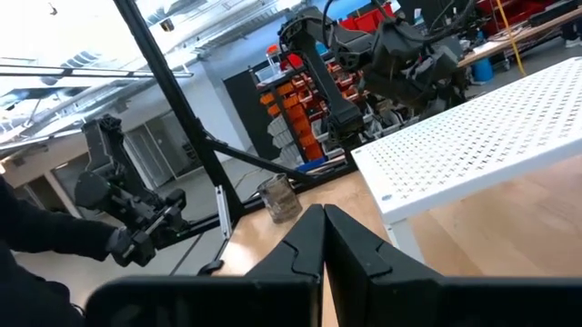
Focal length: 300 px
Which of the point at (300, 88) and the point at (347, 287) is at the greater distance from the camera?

the point at (300, 88)

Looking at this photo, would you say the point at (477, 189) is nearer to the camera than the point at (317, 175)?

yes

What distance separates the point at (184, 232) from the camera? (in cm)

87.0 centimeters

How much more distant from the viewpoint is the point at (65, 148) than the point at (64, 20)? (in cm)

89.9 centimeters

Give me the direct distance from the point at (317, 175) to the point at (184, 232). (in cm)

42.8 centimeters

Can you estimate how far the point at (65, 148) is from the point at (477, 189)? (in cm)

533.6 centimeters

